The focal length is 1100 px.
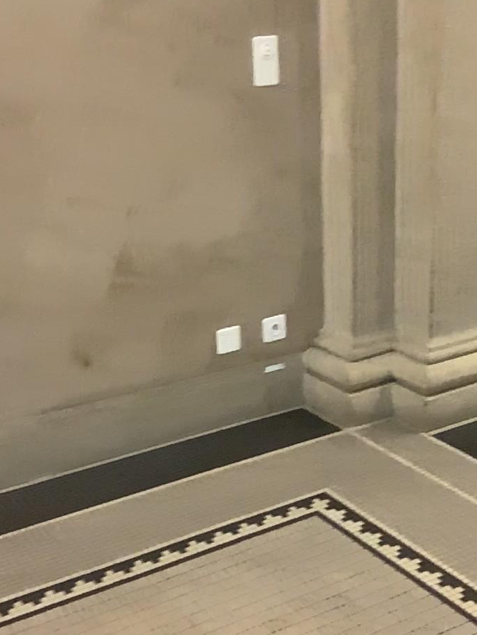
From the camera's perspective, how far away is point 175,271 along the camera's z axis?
3.43 m

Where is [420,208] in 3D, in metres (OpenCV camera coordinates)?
(0.56, -0.34, 3.41)

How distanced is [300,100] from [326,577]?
155cm

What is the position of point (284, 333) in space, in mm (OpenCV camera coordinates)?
(157, 55, 3709)

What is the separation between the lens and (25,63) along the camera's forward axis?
302cm

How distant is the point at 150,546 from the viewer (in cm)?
291

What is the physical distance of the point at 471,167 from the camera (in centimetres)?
349

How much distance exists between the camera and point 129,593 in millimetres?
2696

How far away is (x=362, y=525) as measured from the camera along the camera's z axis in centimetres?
296

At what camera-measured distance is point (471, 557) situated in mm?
2780

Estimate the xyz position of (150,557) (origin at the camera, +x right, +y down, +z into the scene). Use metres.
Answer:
(-0.23, 0.62, 2.86)

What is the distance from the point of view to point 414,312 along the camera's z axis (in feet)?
11.6

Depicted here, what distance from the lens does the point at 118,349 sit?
11.1ft
